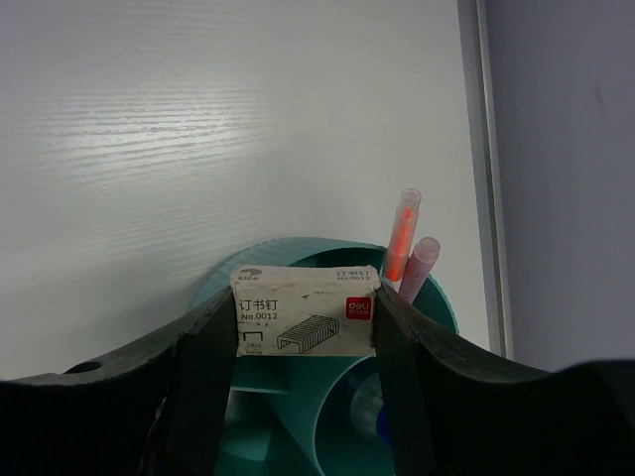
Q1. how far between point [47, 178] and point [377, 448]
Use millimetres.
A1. 218 millimetres

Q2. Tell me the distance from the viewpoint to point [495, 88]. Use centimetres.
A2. 37.6 centimetres

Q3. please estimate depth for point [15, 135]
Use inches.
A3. 7.9 inches

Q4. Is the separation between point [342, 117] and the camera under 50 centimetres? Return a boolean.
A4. true

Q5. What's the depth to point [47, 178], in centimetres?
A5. 20.7 centimetres

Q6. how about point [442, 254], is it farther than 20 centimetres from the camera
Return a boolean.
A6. true

